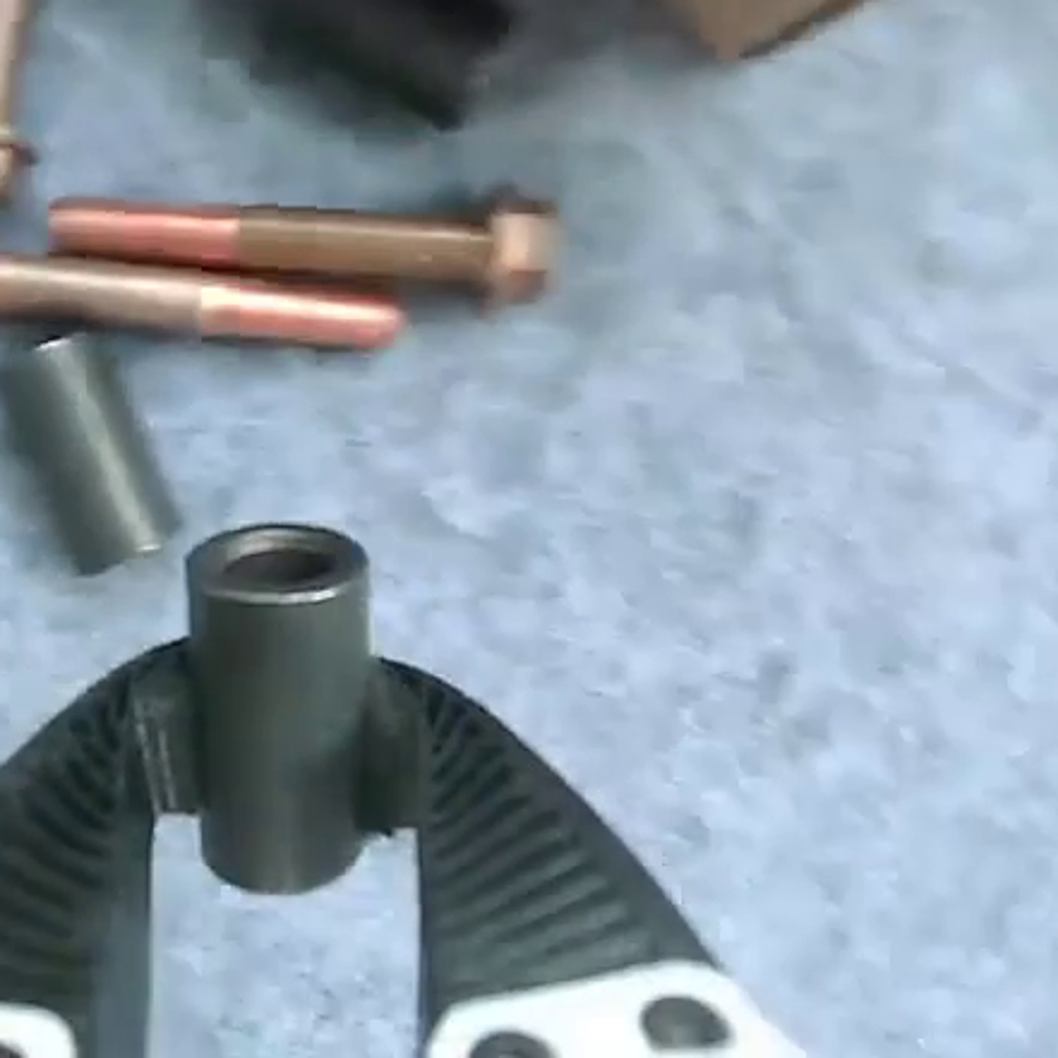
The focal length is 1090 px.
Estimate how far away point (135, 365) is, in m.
0.18
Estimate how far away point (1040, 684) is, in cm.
19.8
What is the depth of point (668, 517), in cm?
19.0
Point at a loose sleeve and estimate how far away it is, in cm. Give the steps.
Position in the image: (87, 449)
Opposite edges: (36, 343), (135, 556)
Size in pixels = sqrt((135 - 36)^2 + (556 - 343)^2) = 235 px
Real size ≈ 3.6 cm
Distance = focal length * real size / size in pixels = 1090 * 3.6 / 235 = 16.7 cm
